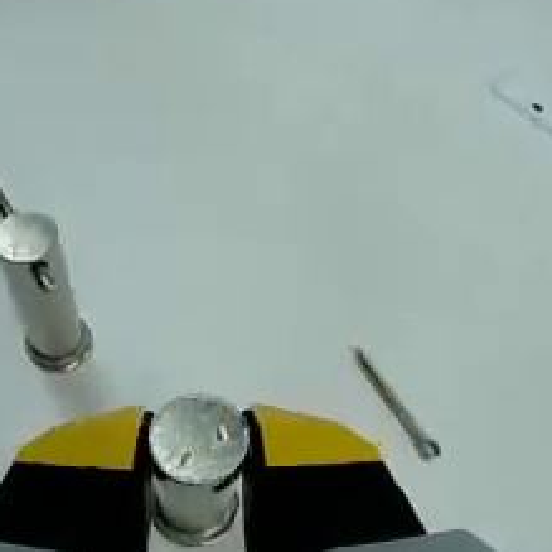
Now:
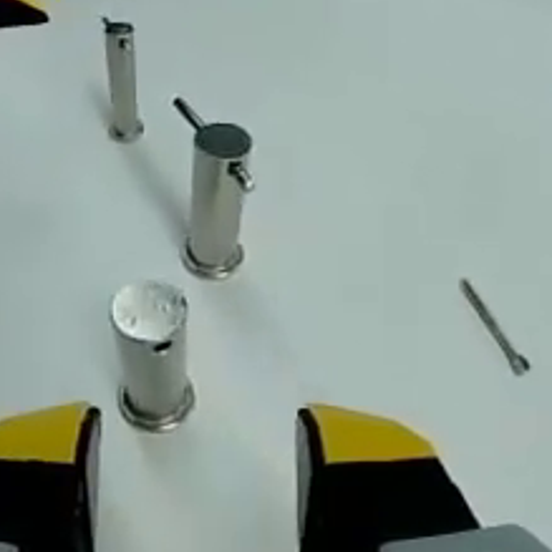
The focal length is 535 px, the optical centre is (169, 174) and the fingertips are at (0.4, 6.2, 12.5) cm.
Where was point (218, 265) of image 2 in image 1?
[63, 357]
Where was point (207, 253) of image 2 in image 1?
[48, 345]
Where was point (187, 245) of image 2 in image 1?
[27, 338]
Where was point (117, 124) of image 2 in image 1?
out of view
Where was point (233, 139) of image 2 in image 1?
[36, 234]
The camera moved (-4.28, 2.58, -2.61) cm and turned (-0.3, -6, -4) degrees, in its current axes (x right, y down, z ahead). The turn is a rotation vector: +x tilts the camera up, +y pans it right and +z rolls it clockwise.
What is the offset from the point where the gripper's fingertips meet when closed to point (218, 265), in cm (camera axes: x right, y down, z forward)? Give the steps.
Match in image 1: (63, 357)
Lens distortion: large, but it has little effect on this depth
Corrected for the turn = (63, 357) rotated by (0.3, 6, 4) degrees = (108, 345)
Parallax in x = 108 - 218 = -110 px
Pixels from centre = 108 - 169 = -61 px
Depth = (focal length * move right - pixels from centre * move ahead) / parallax = (535 * (-4.28) - (-61) * (-2.61)) / (-110) = (-2289.8 - 159.21) / (-110) = -2449.01 / (-110) = 22.3 cm
Right of the camera = (x - centre x) * depth / focal length = (218 - 169) * 22.3 / 535 = 2.0 cm
Down from the camera = (y - centre y) * depth / focal length = (265 - 174) * 22.3 / 535 = 3.8 cm
From the fingertips = (right, down, depth) - fingertips = (2.0, 3.8, 22.3) - (0.4, 6.2, 12.5) = (1.6, -2.4, 9.8) cm
Between the fingers? no
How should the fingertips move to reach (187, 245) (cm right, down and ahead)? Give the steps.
Match in image 1: (27, 338)
Lens distortion: large, but it has little effect on this depth
Corrected for the turn = (27, 338) rotated by (0.3, 6, 4) degrees = (75, 323)
Parallax in x = 75 - 187 = -112 px
Pixels from centre = 75 - 169 = -94 px
Depth = (focal length * move right - pixels from centre * move ahead) / parallax = (535 * (-4.28) - (-94) * (-2.61)) / (-112) = (-2289.8 - 245.34) / (-112) = -2535.14 / (-112) = 22.6 cm
Right of the camera = (x - centre x) * depth / focal length = (187 - 169) * 22.6 / 535 = 0.8 cm
Down from the camera = (y - centre y) * depth / focal length = (245 - 174) * 22.6 / 535 = 3.0 cm
From the fingertips = (right, down, depth) - fingertips = (0.8, 3.0, 22.6) - (0.4, 6.2, 12.5) = (0.4, -3.2, 10.1) cm
Between the fingers? no
